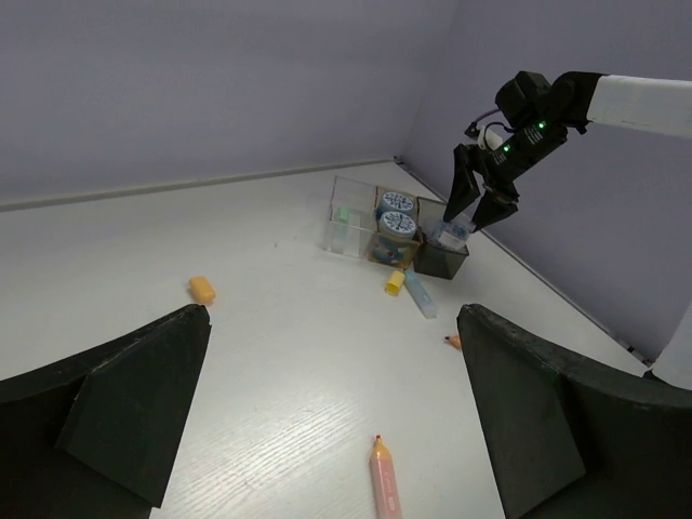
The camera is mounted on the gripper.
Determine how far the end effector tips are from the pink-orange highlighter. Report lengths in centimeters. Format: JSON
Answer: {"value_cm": 35.4}
